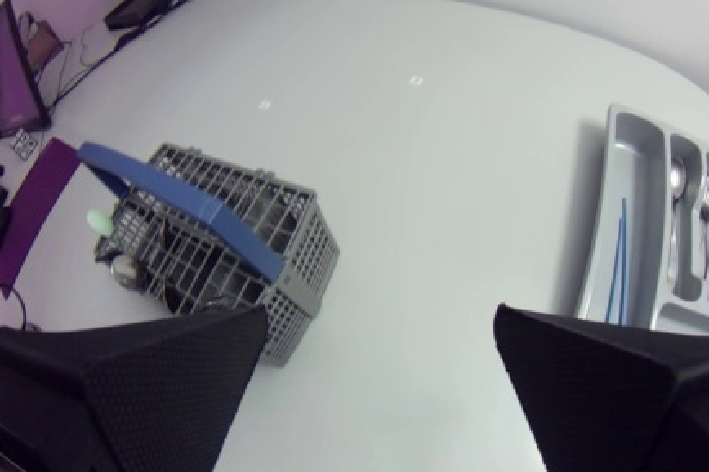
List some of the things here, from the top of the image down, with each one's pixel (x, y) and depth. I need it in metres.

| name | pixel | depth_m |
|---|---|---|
| metal spoon | [677, 180] | 0.379 |
| gray cutlery basket | [203, 231] | 0.299 |
| metal spoon | [124, 268] | 0.281 |

